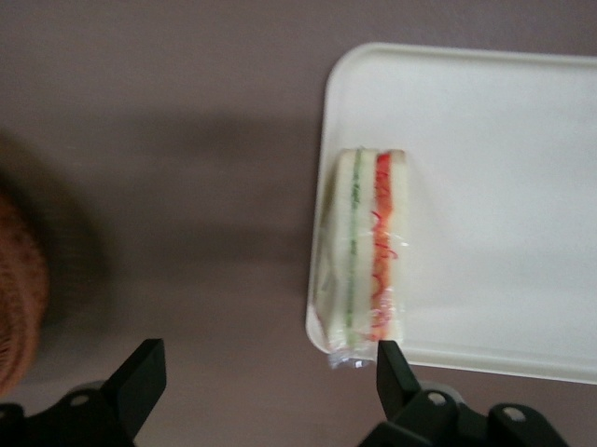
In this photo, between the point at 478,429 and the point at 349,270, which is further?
the point at 349,270

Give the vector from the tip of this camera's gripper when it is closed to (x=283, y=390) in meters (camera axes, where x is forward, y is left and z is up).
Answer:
(0.217, 0.007, -0.119)

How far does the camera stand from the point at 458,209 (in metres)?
0.288

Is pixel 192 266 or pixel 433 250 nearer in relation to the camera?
pixel 433 250

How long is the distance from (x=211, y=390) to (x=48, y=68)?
33.6 cm

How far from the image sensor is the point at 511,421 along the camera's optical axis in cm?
9.2

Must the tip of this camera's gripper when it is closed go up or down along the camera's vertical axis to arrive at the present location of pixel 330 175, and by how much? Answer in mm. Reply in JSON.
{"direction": "up", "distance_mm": 94}

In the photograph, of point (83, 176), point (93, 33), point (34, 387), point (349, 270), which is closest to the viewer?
point (349, 270)

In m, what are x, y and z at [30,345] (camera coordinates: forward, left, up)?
(0.310, 0.233, -0.101)

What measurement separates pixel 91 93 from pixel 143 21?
0.071 meters

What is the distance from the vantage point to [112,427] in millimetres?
87

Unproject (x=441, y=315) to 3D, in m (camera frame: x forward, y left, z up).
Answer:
(0.323, -0.126, -0.078)

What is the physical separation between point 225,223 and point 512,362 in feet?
0.956

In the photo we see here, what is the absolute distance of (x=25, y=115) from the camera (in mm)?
297

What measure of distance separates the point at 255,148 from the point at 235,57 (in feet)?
0.222

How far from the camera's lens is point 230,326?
1.167 ft

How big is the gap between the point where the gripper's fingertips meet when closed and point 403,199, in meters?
0.147

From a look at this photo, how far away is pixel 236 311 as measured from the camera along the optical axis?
13.72 inches

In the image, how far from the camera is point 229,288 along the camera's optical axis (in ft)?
1.114

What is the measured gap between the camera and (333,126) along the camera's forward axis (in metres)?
0.273

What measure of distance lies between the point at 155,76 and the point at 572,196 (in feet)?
1.092

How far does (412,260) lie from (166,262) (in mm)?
221

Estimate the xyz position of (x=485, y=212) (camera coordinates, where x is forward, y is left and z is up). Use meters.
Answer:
(0.287, -0.147, 0.012)

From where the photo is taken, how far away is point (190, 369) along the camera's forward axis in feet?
1.252

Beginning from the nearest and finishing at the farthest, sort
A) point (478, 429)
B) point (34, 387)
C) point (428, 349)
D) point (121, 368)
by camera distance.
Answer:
1. point (478, 429)
2. point (121, 368)
3. point (428, 349)
4. point (34, 387)

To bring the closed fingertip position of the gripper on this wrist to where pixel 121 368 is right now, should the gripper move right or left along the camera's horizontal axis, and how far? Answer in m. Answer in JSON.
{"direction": "left", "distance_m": 0.049}

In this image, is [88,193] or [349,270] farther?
[88,193]
